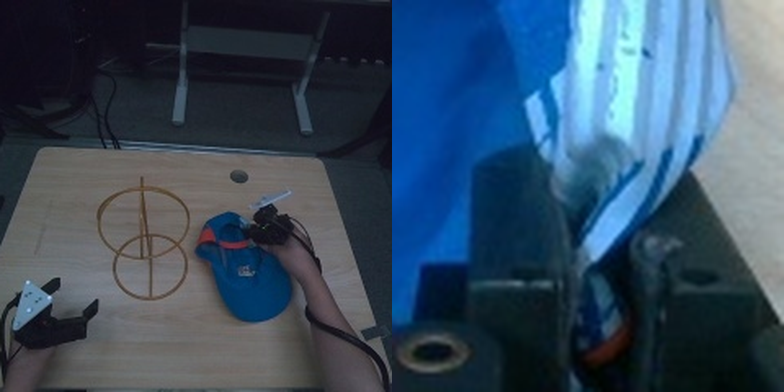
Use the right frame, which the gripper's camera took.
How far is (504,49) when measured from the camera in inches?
4.02

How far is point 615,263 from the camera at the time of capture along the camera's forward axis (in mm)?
87

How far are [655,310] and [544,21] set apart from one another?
0.03 meters

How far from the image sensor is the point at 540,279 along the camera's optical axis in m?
0.07

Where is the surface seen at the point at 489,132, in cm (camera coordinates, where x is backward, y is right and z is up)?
(-10.1, -1.2, 0.8)

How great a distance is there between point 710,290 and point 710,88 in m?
0.02

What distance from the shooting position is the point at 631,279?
8.4 cm

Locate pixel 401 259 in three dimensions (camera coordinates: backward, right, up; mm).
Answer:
(-100, -22, -7)

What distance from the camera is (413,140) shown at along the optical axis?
10.2 centimetres

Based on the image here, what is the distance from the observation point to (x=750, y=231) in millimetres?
125

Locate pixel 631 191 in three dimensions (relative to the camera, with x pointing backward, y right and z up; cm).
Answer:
(-8.3, 0.4, 0.0)

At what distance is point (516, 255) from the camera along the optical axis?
77 mm

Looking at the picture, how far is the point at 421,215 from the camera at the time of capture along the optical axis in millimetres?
101

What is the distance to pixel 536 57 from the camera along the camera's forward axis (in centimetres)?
9.0
